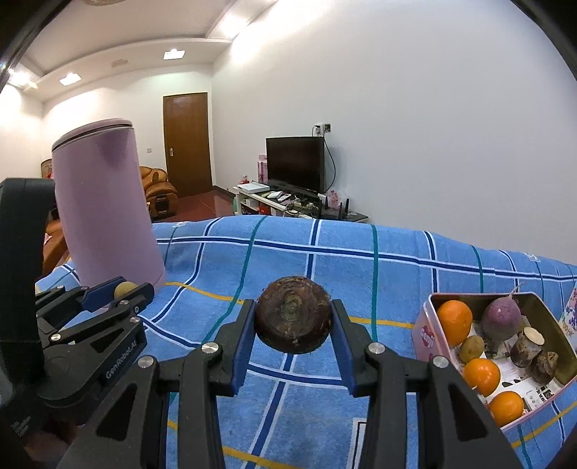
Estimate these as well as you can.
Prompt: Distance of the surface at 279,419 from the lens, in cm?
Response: 12.5

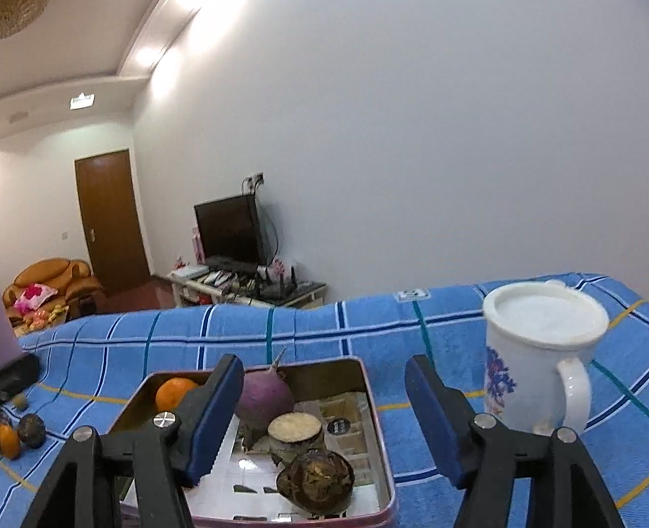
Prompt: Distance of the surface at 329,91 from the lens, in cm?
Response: 130.4

